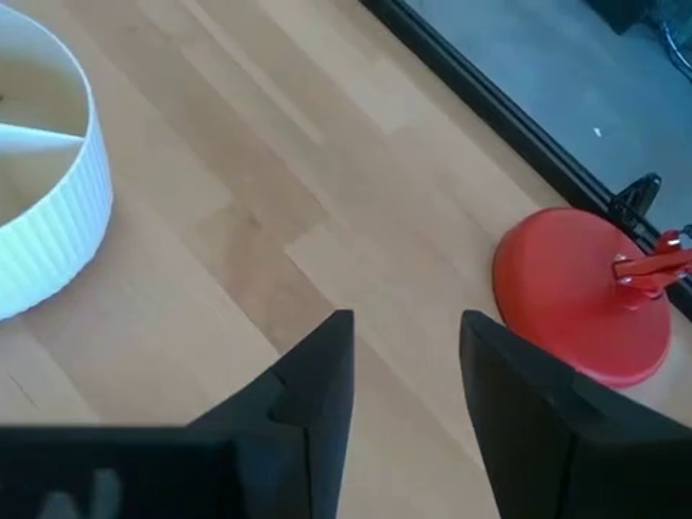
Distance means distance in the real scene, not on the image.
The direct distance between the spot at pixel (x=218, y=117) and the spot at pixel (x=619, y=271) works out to 0.31 m.
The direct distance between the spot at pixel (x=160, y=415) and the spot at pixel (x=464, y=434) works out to 0.19 m.
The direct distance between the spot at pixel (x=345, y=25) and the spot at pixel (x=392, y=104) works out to 0.10 m.
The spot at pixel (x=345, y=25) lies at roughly 0.44 m from the camera.
